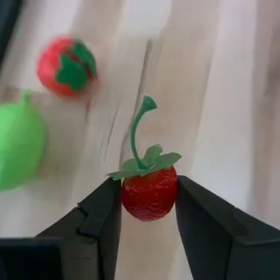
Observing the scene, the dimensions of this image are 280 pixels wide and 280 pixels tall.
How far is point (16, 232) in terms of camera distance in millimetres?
194

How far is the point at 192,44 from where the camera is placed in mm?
222

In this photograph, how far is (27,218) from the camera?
0.196 metres

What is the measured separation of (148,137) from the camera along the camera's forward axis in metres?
0.206

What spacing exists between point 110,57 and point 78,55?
0.045 metres

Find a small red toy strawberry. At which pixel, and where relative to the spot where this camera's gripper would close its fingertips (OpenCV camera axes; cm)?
(148, 193), offset (0.0, 0.0, -1.6)

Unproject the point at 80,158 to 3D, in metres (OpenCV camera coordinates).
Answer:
(-0.049, 0.015, 0.205)

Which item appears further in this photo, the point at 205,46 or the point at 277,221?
the point at 205,46

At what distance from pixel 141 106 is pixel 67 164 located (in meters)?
0.078

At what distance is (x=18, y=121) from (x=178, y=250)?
15.0 centimetres

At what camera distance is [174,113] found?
20.9cm

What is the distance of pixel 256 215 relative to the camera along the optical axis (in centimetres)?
18.9

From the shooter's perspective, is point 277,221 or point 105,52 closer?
point 277,221

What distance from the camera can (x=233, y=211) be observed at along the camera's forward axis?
0.074 metres

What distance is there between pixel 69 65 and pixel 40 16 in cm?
9.4

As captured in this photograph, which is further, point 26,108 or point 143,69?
point 143,69

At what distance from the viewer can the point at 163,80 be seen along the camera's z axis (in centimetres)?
21.6

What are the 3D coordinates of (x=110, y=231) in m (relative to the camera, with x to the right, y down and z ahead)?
(-0.008, 0.026, 0.070)
